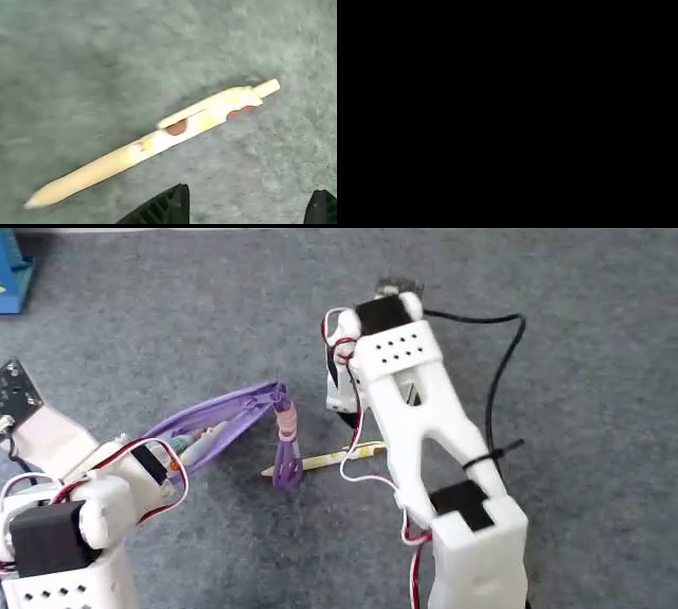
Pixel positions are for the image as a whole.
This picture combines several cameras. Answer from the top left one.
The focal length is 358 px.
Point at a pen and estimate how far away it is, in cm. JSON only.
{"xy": [157, 140], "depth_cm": 18.6}
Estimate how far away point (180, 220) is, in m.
0.118
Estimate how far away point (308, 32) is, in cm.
16.6
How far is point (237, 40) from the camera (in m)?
0.167
